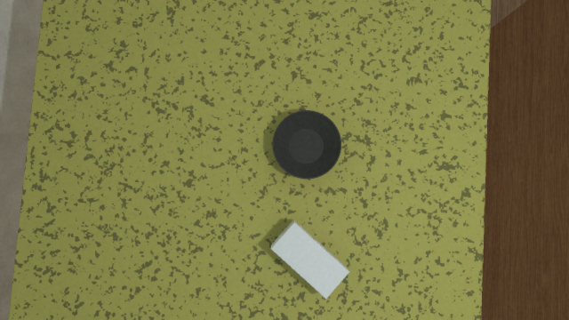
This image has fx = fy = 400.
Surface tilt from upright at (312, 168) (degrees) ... 44
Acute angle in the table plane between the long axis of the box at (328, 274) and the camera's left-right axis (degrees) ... 42
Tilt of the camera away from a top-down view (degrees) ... 4
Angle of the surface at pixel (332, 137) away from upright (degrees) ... 41
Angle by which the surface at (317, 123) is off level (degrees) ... 47
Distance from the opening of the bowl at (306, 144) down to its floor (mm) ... 20
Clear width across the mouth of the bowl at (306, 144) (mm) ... 79
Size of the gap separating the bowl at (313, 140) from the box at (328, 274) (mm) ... 50
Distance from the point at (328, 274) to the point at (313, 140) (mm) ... 160
